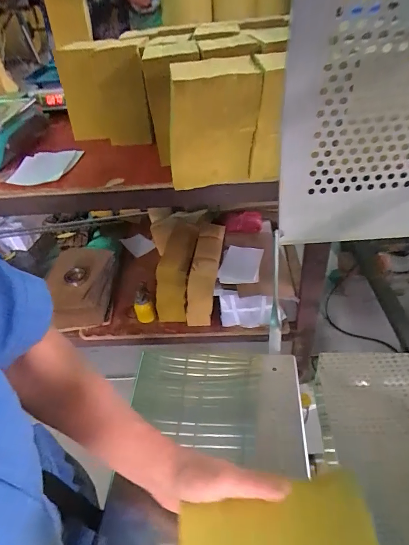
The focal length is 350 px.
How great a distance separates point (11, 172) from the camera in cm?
88.0

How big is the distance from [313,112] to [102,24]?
1074mm

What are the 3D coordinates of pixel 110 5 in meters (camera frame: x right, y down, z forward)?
(-0.305, -0.865, 1.128)

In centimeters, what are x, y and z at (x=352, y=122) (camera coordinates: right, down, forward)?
(22.5, -23.0, 53.2)

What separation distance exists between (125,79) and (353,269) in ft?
4.219

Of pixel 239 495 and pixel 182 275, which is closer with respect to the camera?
pixel 239 495

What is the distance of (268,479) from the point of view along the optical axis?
30.2 cm

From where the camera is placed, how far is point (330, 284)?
1727 millimetres

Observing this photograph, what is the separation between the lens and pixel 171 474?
0.324m

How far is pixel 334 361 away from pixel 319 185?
528 millimetres

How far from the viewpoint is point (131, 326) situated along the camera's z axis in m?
1.133

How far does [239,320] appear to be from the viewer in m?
1.078

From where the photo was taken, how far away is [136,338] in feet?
3.698

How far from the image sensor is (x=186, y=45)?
0.721 m

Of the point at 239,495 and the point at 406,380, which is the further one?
the point at 406,380

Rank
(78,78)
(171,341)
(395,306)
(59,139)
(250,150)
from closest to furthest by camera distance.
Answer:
(250,150) < (78,78) < (59,139) < (171,341) < (395,306)

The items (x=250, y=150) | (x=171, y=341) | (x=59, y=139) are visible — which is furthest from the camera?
(x=171, y=341)

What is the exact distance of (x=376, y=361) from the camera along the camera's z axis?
2.935ft

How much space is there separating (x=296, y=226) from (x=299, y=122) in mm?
178

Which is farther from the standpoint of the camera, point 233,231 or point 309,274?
point 233,231

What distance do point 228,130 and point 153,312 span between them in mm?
631

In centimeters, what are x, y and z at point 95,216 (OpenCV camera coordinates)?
(-46.2, -23.7, 148.4)

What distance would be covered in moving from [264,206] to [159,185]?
54.3 cm
